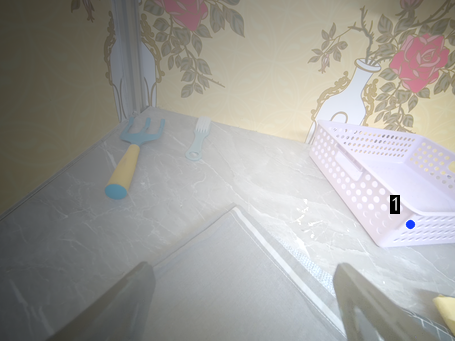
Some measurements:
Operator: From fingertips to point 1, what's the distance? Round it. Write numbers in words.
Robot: Twenty-seven centimetres
